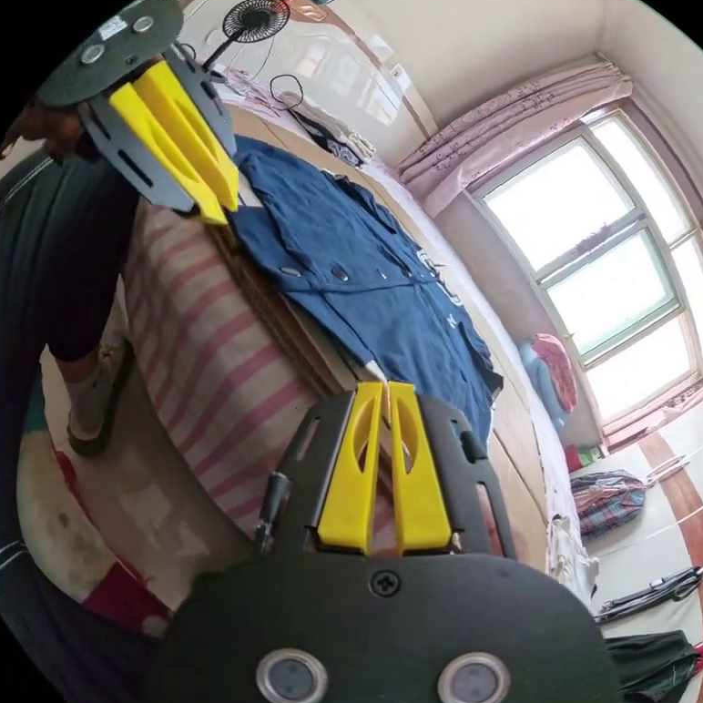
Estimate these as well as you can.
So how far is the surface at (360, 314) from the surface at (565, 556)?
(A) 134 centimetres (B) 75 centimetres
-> B
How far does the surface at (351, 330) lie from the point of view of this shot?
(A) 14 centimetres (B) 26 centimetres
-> B
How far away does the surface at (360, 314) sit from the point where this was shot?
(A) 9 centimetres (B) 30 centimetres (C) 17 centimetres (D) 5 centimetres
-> B
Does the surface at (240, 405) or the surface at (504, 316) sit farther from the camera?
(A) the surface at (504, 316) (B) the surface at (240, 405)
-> A
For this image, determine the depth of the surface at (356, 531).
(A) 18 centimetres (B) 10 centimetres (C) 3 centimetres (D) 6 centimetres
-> D
